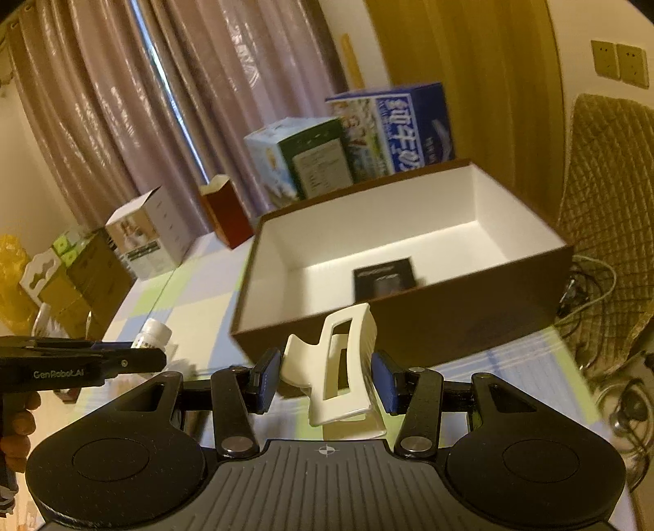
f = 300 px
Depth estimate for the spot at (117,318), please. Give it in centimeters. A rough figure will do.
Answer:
61 centimeters
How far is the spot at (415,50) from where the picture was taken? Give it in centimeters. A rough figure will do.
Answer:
50 centimeters
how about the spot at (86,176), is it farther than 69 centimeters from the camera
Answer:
yes
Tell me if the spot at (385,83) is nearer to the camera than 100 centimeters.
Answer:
yes
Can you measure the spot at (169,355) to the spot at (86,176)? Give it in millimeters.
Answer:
1689 millimeters
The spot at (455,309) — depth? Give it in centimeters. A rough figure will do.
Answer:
26 centimeters
